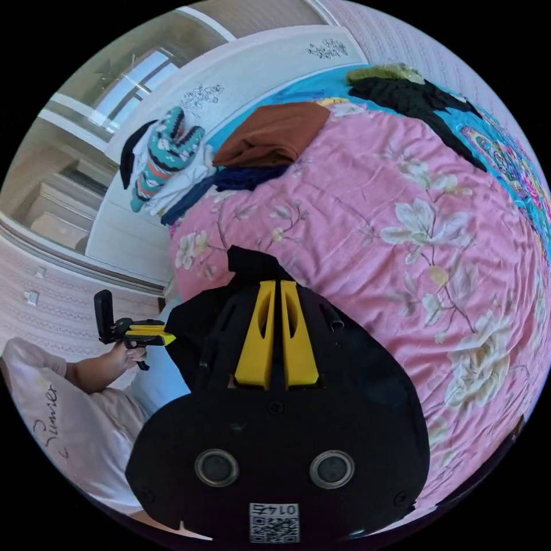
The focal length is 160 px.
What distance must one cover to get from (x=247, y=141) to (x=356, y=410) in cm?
39.0

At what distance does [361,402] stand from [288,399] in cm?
2.7

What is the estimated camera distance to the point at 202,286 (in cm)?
29.2

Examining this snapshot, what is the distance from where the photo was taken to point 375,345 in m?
0.143

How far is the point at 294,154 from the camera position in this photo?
0.799 ft

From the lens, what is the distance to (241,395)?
47mm

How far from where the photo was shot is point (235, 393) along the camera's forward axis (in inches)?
1.89

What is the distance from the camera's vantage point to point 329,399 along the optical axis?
4.6cm

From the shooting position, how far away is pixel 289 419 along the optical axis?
4.1cm

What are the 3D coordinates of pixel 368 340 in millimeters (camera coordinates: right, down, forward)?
(97, 62, 148)

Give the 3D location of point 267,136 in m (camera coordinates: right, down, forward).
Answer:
(-0.017, -0.278, 0.234)

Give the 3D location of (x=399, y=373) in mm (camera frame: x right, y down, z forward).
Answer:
(128, 95, 123)

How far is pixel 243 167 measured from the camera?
301mm

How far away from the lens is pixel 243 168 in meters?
0.304
